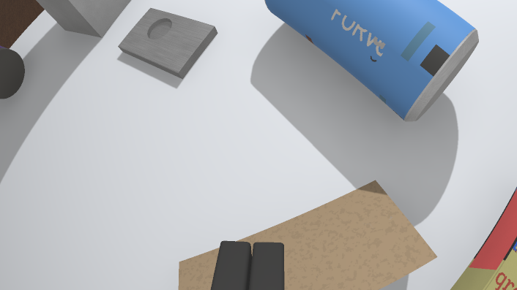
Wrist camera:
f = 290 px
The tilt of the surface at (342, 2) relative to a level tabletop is 40°.
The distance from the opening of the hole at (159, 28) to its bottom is 0.004m.
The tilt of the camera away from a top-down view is 22°.
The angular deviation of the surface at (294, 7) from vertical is 18°.
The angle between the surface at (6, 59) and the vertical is 0°.
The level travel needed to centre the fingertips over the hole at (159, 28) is 0.187m.
